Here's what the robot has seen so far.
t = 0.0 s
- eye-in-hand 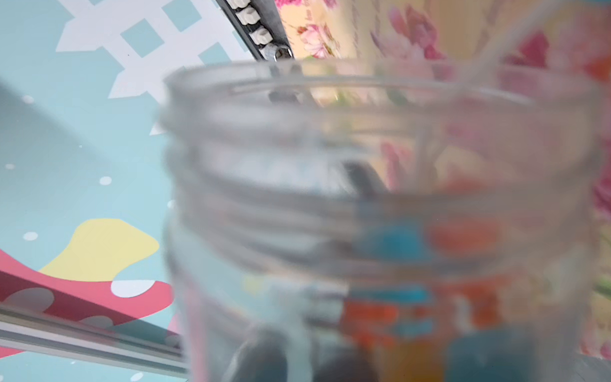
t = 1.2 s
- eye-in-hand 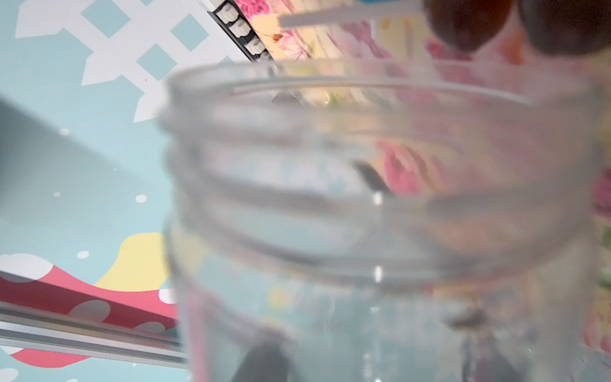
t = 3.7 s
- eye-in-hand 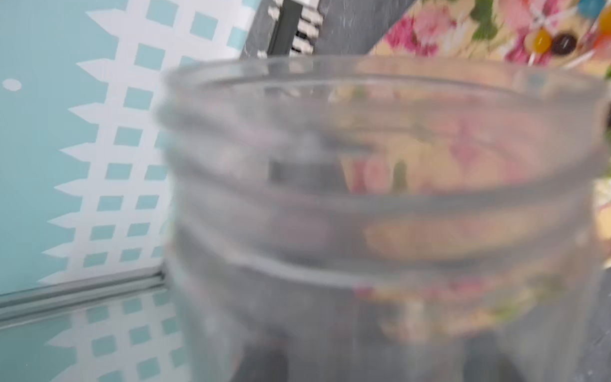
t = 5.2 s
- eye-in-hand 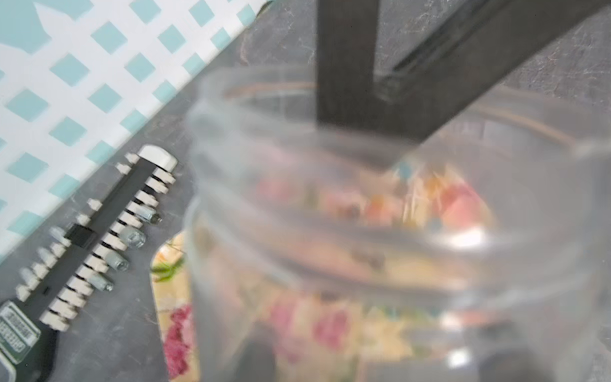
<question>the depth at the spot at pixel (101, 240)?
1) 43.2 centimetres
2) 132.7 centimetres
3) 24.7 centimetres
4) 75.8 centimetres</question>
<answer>1</answer>
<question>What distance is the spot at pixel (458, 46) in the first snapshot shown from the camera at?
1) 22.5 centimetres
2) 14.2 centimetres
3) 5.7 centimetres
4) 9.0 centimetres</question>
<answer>4</answer>
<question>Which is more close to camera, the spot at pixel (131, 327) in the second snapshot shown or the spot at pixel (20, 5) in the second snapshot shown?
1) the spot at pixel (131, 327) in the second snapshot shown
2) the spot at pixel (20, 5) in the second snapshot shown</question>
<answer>2</answer>
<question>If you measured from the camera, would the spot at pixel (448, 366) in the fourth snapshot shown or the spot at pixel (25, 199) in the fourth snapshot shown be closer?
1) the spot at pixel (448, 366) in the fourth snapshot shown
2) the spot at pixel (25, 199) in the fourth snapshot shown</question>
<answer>1</answer>
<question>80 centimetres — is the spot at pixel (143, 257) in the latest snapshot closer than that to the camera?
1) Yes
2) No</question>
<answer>1</answer>
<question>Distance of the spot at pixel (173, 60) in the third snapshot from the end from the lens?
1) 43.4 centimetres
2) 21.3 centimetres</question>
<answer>1</answer>
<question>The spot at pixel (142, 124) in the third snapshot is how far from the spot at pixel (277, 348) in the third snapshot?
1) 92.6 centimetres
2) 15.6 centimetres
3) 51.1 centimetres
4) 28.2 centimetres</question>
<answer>3</answer>
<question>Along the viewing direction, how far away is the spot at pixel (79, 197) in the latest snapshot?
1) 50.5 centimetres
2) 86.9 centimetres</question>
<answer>1</answer>
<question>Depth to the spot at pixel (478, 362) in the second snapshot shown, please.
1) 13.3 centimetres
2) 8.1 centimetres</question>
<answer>2</answer>
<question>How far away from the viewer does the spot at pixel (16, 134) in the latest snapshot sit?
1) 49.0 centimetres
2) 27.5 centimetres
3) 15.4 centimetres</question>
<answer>1</answer>
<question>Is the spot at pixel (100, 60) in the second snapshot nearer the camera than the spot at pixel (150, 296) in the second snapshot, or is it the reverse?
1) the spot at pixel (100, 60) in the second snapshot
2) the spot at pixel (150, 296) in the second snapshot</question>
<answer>1</answer>
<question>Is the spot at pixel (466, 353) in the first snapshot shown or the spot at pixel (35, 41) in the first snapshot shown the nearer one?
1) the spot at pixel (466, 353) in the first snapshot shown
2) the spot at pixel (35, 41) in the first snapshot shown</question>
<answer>1</answer>
